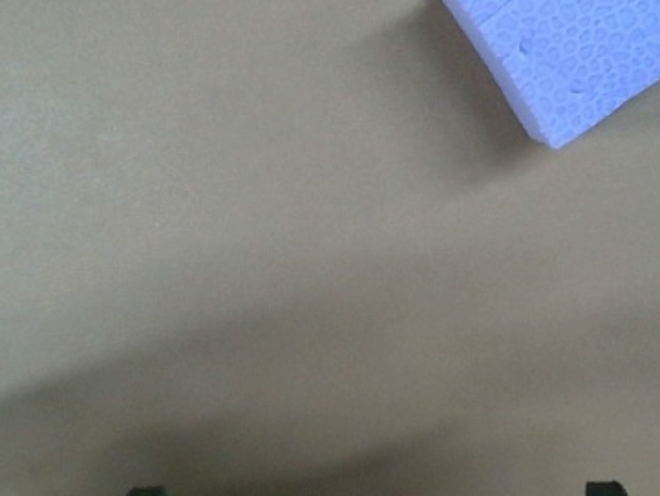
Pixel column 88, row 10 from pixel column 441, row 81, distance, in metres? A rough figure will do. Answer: The distance is about 0.12 m.
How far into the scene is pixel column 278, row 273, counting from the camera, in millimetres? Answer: Roughly 249 mm from the viewpoint.
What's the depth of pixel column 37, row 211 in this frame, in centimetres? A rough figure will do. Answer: Around 26 cm.
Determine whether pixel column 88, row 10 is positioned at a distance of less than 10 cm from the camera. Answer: nope
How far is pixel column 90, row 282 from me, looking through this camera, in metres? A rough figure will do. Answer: Looks like 0.26 m.
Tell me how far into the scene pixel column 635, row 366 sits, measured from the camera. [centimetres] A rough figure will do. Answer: 23 cm.
